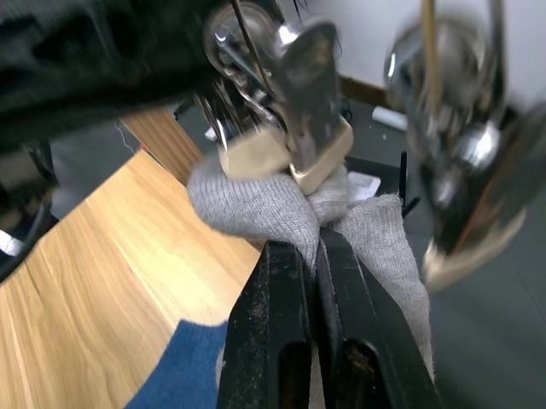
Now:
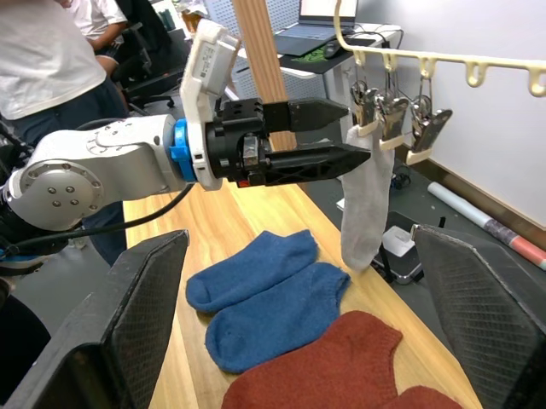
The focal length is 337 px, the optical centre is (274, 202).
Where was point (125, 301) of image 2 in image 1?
on the gripper
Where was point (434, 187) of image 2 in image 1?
[379, 113]
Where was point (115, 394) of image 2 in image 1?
on the gripper
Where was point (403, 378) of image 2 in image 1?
out of view
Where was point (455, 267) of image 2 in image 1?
on the gripper
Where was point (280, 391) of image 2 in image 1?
out of view
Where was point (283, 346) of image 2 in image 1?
out of view
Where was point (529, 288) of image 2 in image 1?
on the gripper
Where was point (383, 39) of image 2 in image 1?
out of view
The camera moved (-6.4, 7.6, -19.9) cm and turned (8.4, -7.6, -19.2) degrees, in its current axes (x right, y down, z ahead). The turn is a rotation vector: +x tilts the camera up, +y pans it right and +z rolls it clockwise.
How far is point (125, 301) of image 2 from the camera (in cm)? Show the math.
Match in image 1: it moves with the camera, so can't triangulate
Depth ≈ 6.5 cm
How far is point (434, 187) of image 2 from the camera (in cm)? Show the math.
Match in image 1: (379, 113)
Lens distortion: small
Without the rotation = (379, 113) rotated by (-8.4, 7.6, 19.2) degrees = (444, 208)
Parallax in y = 208 - 187 = 21 px
Pixels from centre = 208 - 202 = 6 px
Depth = (focal length * move down - pixels from centre * move ahead) / parallax = (337 * 7.6 - 6 * (-19.9)) / 21 = (2561.2 - (-119.4)) / 21 = 2680.6 / 21 = 127.6 cm
